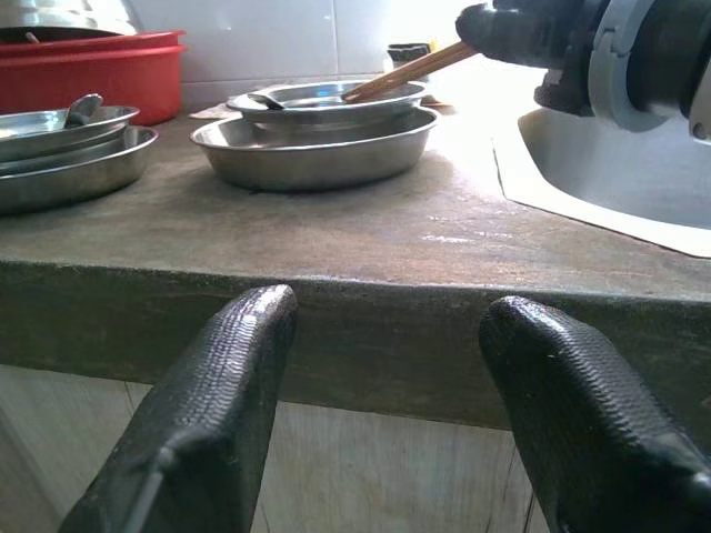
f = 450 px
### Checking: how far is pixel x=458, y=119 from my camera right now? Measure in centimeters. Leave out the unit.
51.0

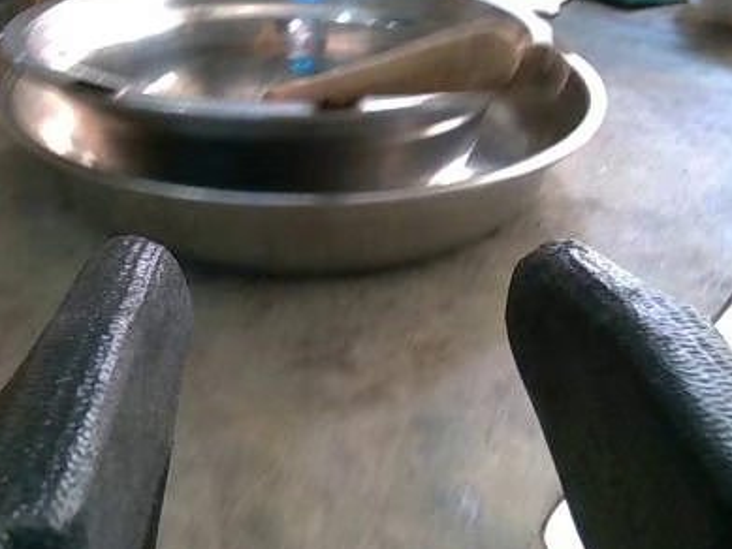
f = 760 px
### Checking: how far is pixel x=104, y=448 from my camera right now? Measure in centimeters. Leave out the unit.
6.2

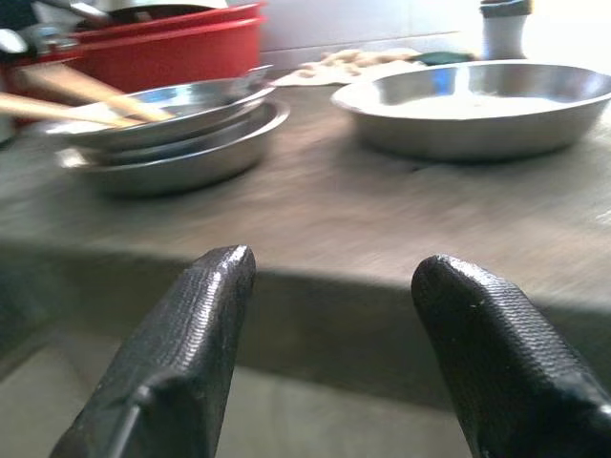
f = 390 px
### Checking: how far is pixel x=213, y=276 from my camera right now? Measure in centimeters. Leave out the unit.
7.7

